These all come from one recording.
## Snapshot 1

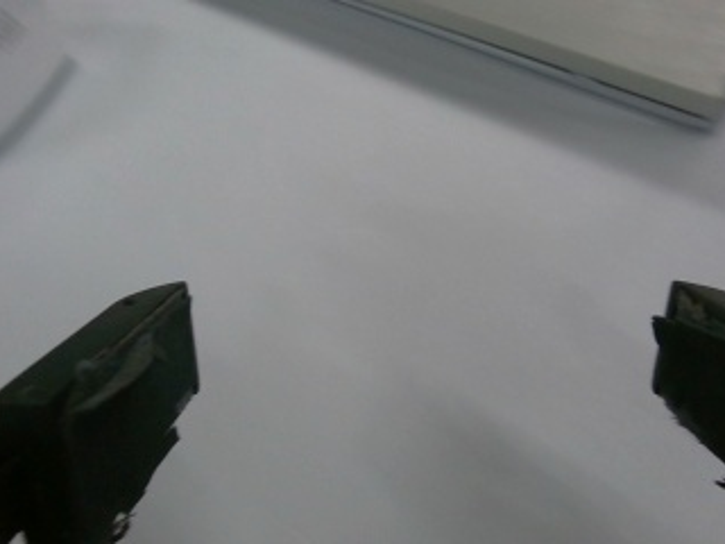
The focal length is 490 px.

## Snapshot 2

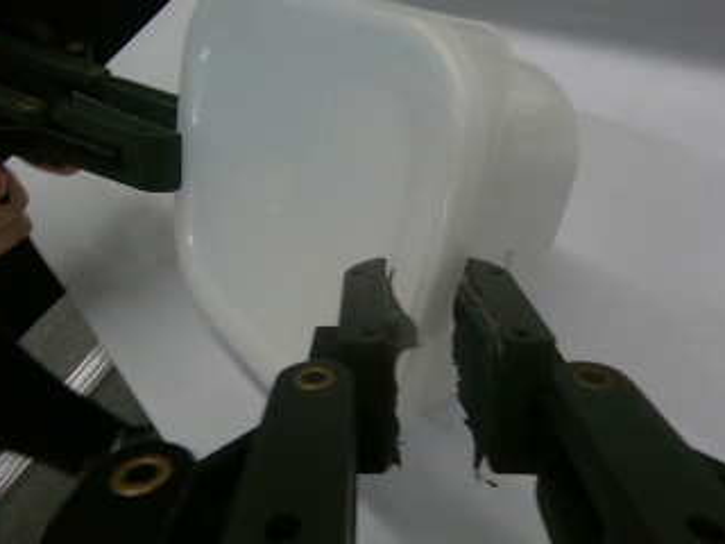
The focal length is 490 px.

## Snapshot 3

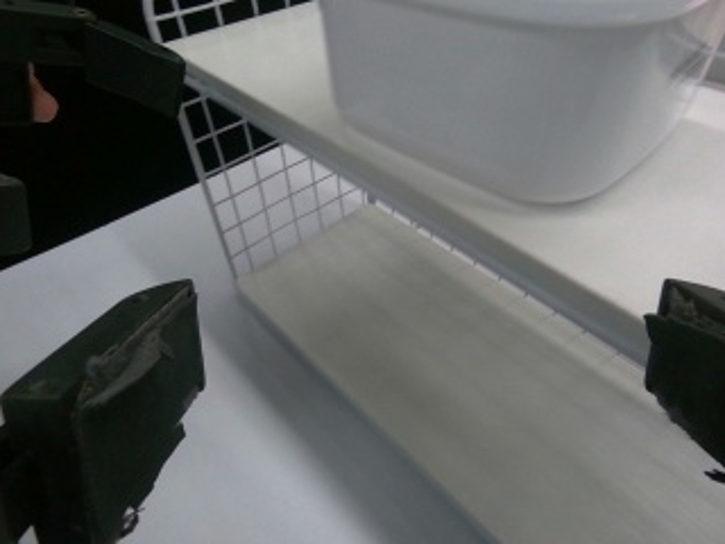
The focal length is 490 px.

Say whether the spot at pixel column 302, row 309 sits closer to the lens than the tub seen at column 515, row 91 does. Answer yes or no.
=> no
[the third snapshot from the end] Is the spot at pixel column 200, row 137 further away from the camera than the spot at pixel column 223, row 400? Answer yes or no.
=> yes
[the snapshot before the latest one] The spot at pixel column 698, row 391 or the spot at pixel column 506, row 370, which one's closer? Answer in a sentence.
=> Of the spot at pixel column 506, row 370 and the spot at pixel column 698, row 391, the shallower in depth is the spot at pixel column 506, row 370.
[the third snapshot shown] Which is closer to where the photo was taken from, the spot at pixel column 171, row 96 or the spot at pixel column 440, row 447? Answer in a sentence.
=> Out of the spot at pixel column 171, row 96 and the spot at pixel column 440, row 447, closest to the camera is the spot at pixel column 171, row 96.
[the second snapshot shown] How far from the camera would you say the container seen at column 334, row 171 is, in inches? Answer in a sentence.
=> The camera is separated from the container seen at column 334, row 171 by 5.1 in.
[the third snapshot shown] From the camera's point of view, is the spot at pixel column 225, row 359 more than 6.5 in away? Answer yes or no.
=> yes
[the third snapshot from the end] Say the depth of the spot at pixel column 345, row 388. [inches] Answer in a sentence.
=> The camera is separated from the spot at pixel column 345, row 388 by 5.8 in.
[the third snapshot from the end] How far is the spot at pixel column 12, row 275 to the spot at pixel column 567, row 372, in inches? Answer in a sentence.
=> The distance from the spot at pixel column 12, row 275 to the spot at pixel column 567, row 372 is 7.6 in.
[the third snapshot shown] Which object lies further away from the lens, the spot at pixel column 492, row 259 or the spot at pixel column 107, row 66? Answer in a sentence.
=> Checking the spot at pixel column 492, row 259 against the spot at pixel column 107, row 66, the farther from the camera turns out to be the spot at pixel column 107, row 66.
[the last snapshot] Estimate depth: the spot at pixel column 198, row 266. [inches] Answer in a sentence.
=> The distance from the camera to the spot at pixel column 198, row 266 is 17.7 in.
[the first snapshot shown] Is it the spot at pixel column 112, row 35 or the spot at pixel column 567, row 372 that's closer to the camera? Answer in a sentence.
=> Comparing how far the spot at pixel column 112, row 35 and the spot at pixel column 567, row 372 are from the camera, the nearer is the spot at pixel column 567, row 372.
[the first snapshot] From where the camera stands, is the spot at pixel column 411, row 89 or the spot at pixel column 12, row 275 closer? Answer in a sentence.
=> Looking at the spot at pixel column 411, row 89 and the spot at pixel column 12, row 275, what sits nearer the lens is the spot at pixel column 12, row 275.
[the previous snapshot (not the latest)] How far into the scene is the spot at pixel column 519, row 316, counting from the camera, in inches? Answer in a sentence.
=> Seen from the camera, the spot at pixel column 519, row 316 lies at a depth of 3.2 in.
